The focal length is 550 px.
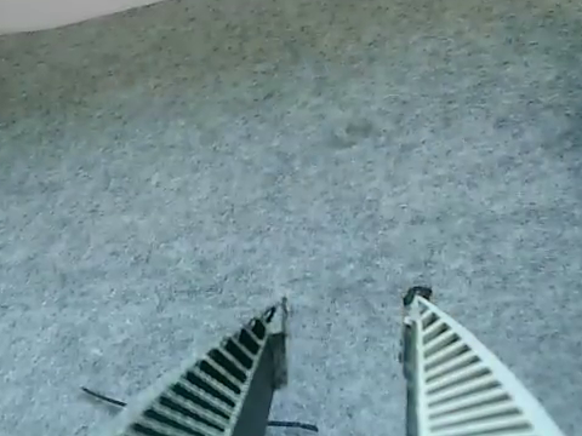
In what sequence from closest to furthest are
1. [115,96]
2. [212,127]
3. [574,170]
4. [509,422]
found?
[509,422] → [574,170] → [212,127] → [115,96]

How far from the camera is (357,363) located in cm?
20.4

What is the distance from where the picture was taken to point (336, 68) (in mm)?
328

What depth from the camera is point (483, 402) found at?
91mm

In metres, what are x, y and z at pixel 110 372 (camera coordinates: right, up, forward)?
(-0.079, -0.068, 0.241)

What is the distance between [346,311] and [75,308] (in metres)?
0.140

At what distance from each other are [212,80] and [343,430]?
25.0 centimetres

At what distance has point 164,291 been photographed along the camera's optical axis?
0.261 metres

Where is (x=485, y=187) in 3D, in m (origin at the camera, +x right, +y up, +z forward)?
(0.084, 0.013, 0.237)

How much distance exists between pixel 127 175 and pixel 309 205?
0.127 metres

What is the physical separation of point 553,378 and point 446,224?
76mm

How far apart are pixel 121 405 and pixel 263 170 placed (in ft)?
0.440

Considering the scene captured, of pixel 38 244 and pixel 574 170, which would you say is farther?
pixel 38 244

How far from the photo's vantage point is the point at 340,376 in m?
0.204

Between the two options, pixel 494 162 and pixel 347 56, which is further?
pixel 347 56

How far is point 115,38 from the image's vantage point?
0.454m

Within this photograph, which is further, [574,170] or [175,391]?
[574,170]

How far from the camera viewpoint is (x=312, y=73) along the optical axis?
33.4cm

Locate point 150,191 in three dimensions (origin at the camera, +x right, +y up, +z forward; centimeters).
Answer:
(-7.9, 1.5, 31.3)

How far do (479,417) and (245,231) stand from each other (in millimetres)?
190

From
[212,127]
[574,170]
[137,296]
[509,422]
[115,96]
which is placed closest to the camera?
[509,422]

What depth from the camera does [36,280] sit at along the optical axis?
29.6 centimetres

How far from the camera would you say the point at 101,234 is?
30.3 cm
